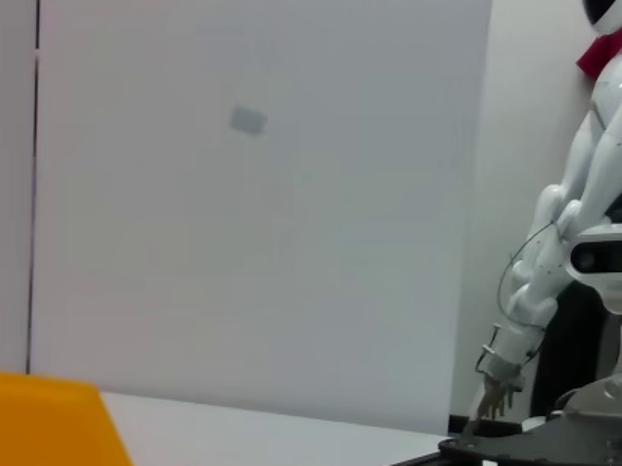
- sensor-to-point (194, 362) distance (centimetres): 86.3
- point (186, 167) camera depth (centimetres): 84.1
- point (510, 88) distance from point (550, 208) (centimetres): 44.8
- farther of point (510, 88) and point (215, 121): point (510, 88)
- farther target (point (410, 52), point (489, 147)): point (489, 147)
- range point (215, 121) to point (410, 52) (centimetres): 18.4
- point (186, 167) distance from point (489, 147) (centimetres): 176.9
